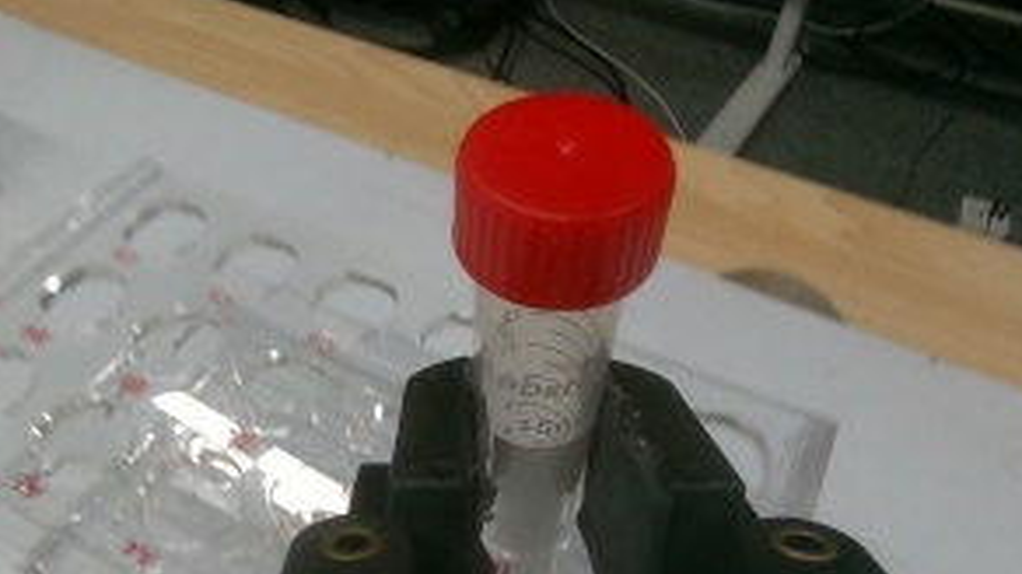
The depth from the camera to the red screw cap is 5.7 cm.
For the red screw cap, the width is 1.6 cm.
